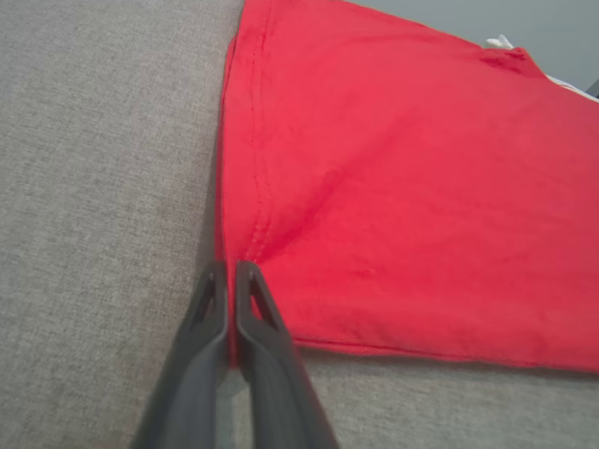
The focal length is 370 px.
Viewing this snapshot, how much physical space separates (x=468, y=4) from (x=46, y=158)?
0.71 metres

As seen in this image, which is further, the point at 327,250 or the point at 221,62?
the point at 221,62

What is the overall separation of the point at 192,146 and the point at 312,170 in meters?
0.05

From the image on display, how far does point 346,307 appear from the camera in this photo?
13.6cm

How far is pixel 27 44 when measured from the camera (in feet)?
0.54

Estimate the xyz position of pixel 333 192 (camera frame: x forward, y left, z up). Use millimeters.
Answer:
(173, -15, 14)

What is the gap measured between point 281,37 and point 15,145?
174 millimetres

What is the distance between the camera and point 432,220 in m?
0.18

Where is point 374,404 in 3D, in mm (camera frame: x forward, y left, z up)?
(125, -25, -60)

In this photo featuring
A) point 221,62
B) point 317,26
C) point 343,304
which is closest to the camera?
point 343,304

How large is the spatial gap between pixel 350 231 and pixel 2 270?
0.13 m

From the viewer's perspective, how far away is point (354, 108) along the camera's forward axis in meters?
0.22

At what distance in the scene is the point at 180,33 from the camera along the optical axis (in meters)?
0.21

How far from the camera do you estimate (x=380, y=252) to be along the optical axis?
0.16m

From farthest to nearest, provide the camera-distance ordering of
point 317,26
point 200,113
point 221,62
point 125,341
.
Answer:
point 317,26
point 221,62
point 200,113
point 125,341

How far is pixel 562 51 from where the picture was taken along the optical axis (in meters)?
0.71

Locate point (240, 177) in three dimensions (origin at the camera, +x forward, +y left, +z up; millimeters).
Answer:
(148, 24, 19)

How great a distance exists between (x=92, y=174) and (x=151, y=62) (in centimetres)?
8.2

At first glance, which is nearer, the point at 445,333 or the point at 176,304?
the point at 176,304

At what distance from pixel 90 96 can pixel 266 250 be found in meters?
0.11

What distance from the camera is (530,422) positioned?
0.14 metres

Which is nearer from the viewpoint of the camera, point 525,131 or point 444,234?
point 444,234

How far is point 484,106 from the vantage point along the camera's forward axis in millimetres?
277
